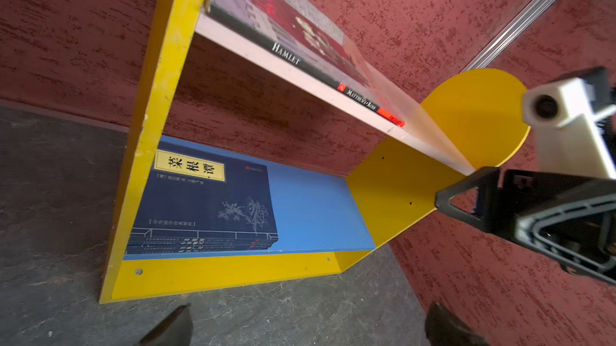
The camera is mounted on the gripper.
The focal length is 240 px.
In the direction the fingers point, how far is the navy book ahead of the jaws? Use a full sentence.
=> Measured along the approach axis, the fingertips are short of the navy book by 9 in.
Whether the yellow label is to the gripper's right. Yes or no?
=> No
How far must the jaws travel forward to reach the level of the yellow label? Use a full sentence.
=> Moving straight along its axis, the tool tip reaches the level of the yellow label after 10 in.
